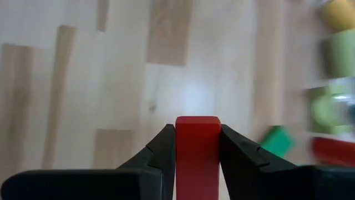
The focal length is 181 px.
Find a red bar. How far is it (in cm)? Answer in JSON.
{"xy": [198, 153], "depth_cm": 9.6}
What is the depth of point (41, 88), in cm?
16.9
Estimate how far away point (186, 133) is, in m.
0.094
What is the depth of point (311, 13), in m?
0.257
